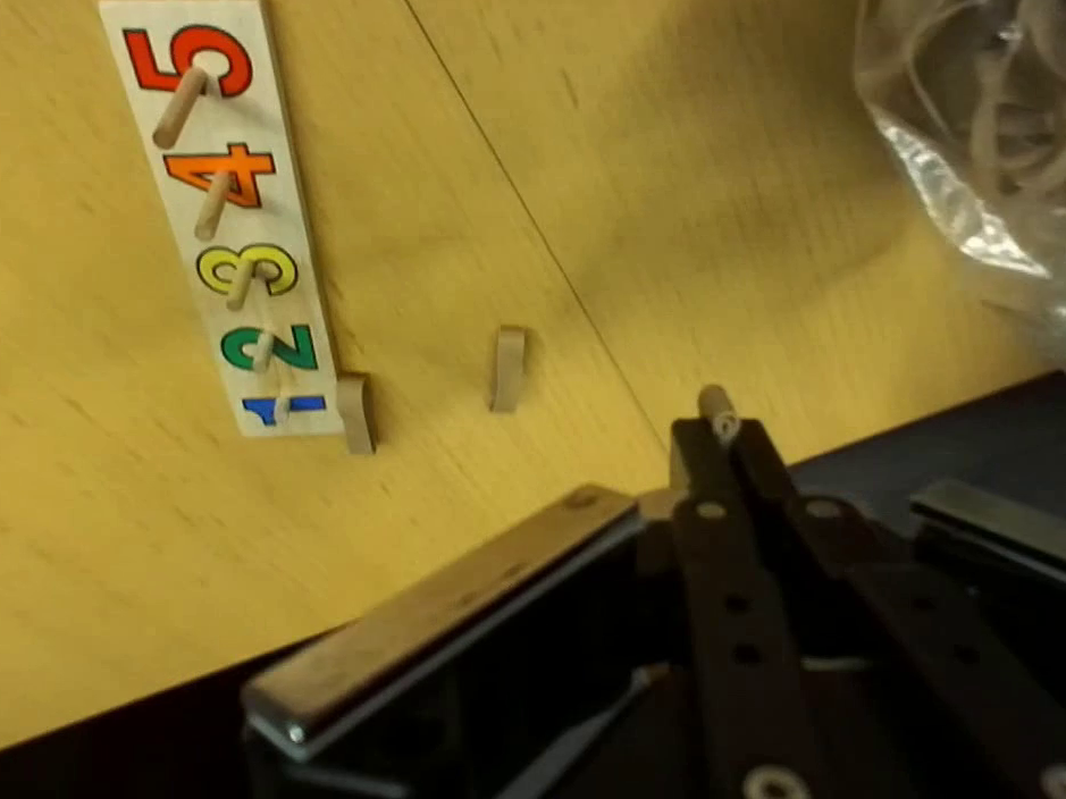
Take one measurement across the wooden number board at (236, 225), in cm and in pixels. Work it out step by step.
Actual size ≈ 5.6 cm
Edge pixels: (177, 242), (305, 207)
Size in the image = sqrt((305 - 177)^2 + (242 - 207)^2) = 133 px
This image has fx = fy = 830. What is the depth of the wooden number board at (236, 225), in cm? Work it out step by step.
Distance from the camera = focal length * actual size / size in the image = 830 * 5.6 / 133 = 34.9 cm
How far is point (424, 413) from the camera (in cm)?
44.0
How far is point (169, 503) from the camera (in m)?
0.469
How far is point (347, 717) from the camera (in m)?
0.085
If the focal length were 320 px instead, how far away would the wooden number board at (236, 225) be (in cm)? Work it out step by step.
Distance from the camera = focal length * actual size / size in the image = 320 * 5.6 / 133 = 13.5 cm
